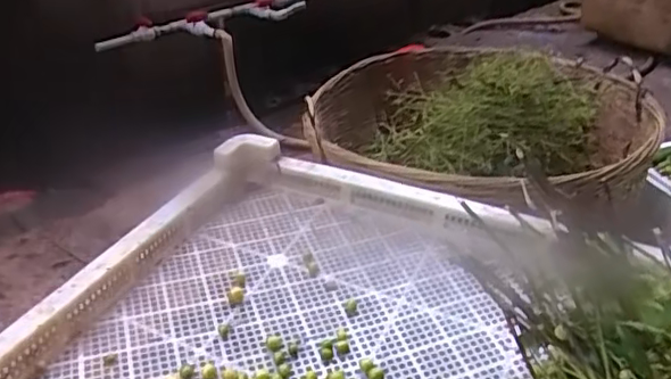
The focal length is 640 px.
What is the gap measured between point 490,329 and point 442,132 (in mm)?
494

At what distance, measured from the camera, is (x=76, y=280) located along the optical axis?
25.20 inches

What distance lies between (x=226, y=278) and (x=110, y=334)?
0.132 meters

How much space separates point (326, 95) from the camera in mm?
1206

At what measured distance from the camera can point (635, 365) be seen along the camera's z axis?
1.562ft

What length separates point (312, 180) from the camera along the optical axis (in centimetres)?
83.3

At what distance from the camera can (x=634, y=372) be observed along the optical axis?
1.545 feet

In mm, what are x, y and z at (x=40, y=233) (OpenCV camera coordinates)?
(-699, 105, 1523)

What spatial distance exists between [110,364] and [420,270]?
32.9cm

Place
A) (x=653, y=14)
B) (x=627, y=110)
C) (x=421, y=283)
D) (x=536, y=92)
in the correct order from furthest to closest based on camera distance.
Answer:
1. (x=653, y=14)
2. (x=627, y=110)
3. (x=536, y=92)
4. (x=421, y=283)

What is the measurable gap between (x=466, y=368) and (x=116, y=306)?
1.174 feet

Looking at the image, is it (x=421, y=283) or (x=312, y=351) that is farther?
(x=421, y=283)

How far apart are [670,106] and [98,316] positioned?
5.390 ft

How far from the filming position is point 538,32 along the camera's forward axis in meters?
2.285

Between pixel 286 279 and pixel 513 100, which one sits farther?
pixel 513 100

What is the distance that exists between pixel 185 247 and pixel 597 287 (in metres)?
0.451

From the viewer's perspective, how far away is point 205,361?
23.74 inches

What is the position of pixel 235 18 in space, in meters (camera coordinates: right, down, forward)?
(-0.312, -0.536, 2.012)

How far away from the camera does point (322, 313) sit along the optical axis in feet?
2.156

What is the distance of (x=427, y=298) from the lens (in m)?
0.671

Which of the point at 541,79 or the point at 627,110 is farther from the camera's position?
the point at 627,110

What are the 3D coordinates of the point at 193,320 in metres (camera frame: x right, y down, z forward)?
(-0.143, 0.132, 0.650)

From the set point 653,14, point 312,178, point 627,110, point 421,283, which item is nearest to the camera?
point 421,283
